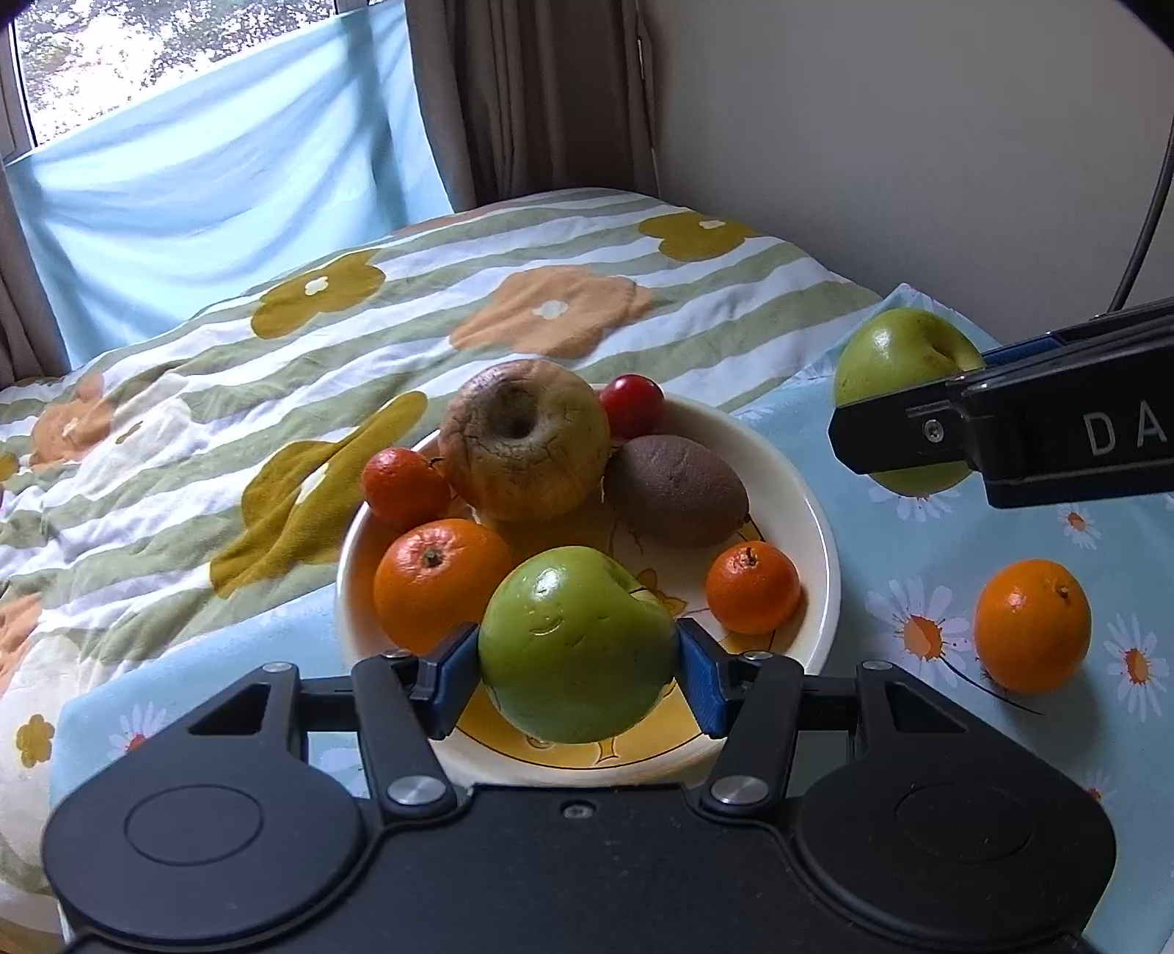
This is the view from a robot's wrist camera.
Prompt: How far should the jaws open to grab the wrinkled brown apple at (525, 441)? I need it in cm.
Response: 6.9 centimeters

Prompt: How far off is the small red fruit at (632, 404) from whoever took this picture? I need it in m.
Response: 0.241 meters

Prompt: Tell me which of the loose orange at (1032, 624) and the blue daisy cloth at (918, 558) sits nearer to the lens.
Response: the loose orange

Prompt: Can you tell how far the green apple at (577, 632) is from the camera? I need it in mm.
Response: 120 millimeters

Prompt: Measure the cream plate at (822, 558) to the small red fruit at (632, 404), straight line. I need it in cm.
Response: 10.7 centimeters

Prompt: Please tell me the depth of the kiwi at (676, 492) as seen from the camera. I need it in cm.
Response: 21.6 centimeters

